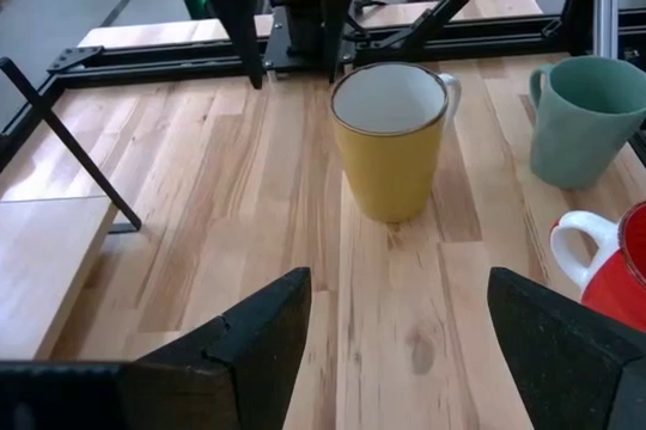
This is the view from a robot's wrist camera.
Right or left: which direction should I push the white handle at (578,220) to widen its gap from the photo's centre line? right
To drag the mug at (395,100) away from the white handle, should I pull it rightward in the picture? no
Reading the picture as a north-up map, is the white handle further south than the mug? yes
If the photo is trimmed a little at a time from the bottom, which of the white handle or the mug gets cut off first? the white handle
